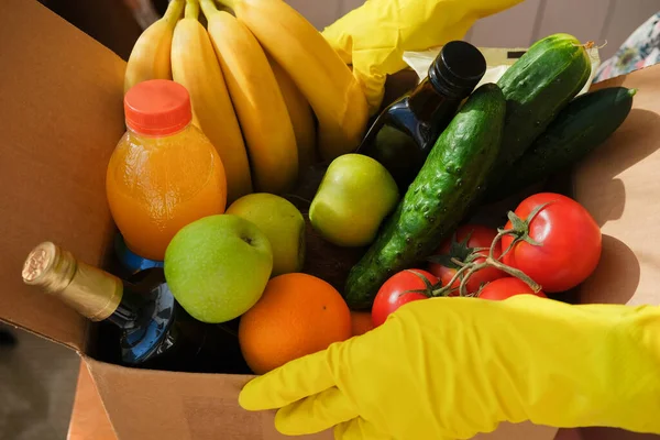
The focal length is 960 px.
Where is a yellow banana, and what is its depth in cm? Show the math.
Position in the image: (297, 116)
Endpoints: (271, 56), (312, 163)
Apparent span = sqrt((312 - 271)^2 + (163 - 56)^2) = 115 px
True span ≈ 9.5 cm
Distance = focal length * true span / apparent span = 960 * 9.5 / 115 = 79.3 cm
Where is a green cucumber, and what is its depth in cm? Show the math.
Position in the image: (435, 196)
Endpoints: (353, 308), (503, 97)
Apparent span = sqrt((503 - 353)^2 + (308 - 97)^2) = 259 px
True span ≈ 18.1 cm
Distance = focal length * true span / apparent span = 960 * 18.1 / 259 = 67.1 cm
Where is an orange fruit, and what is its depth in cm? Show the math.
Position in the image: (293, 321)
Endpoints: (241, 350), (340, 295)
Apparent span = sqrt((340 - 241)^2 + (350 - 295)^2) = 113 px
True span ≈ 7.4 cm
Distance = focal length * true span / apparent span = 960 * 7.4 / 113 = 62.9 cm
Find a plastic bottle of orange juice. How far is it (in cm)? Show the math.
Position in the image: (161, 169)
Endpoints: (158, 260), (163, 79)
Apparent span = sqrt((163 - 158)^2 + (260 - 79)^2) = 181 px
True span ≈ 12.4 cm
Distance = focal length * true span / apparent span = 960 * 12.4 / 181 = 65.8 cm
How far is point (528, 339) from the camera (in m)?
0.568
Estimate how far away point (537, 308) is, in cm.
57.9
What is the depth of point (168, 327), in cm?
62.0
